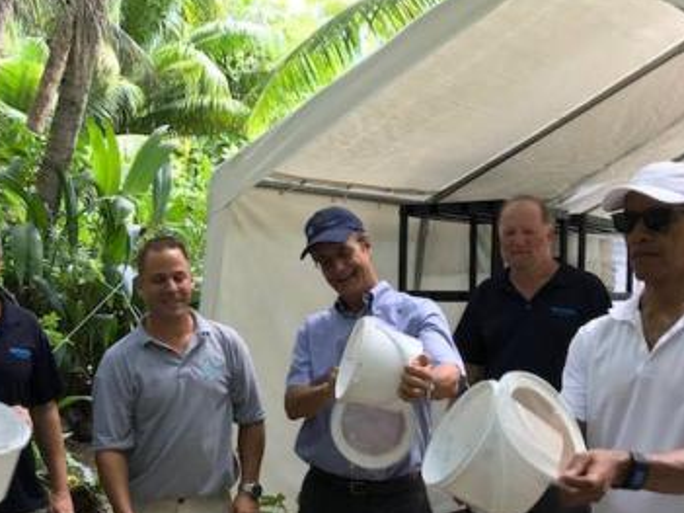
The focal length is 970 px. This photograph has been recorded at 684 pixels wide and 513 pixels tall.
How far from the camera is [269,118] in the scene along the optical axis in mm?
14070

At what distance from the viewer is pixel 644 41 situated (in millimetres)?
5158

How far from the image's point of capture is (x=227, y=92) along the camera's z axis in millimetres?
22089

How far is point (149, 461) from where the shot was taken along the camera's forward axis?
10.5 feet

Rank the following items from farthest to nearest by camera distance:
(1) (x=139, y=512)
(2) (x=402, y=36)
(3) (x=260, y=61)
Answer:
1. (3) (x=260, y=61)
2. (2) (x=402, y=36)
3. (1) (x=139, y=512)

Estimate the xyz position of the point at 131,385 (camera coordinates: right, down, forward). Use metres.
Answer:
(-0.71, 0.43, 3.19)

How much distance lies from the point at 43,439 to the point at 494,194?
3.81m

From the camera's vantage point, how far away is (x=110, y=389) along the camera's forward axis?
3178mm

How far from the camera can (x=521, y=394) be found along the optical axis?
7.96ft

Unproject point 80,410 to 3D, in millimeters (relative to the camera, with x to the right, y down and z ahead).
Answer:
(-1973, 1160, 7143)

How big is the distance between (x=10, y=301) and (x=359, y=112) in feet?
6.26

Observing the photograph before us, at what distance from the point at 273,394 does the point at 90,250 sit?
2.79 metres

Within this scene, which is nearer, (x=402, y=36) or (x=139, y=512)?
(x=139, y=512)

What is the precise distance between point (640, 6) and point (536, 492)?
116 inches

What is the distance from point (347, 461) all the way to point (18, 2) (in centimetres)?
817

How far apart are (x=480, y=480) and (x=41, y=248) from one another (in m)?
4.87

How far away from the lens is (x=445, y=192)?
6.14 m

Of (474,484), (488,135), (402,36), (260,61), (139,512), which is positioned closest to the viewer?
(474,484)

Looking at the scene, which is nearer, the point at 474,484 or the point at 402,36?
the point at 474,484

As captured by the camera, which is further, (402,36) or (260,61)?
(260,61)

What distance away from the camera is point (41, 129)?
1228 centimetres

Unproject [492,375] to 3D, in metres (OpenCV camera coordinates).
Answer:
(0.67, 0.54, 4.46)

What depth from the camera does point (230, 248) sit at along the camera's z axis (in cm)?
463
